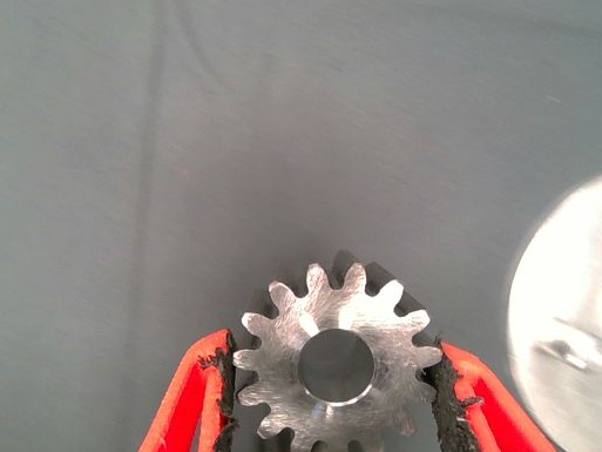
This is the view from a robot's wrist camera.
From the viewpoint of this photo, the smaller gear near (335, 363) is 89 mm away.
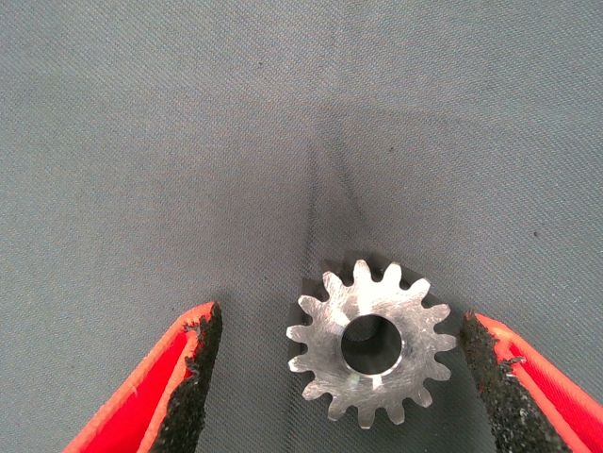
From the viewpoint of this photo, the smaller gear near (369, 343) is 113 mm away.
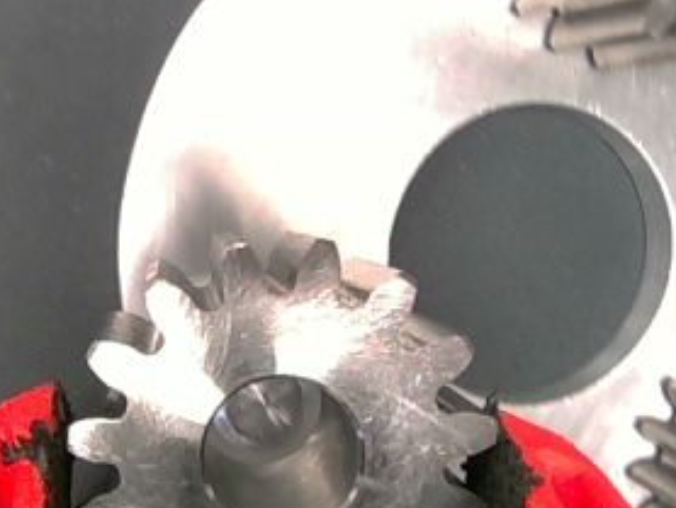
From the viewpoint of this photo, the smaller gear near (273, 448) is 97 mm away.
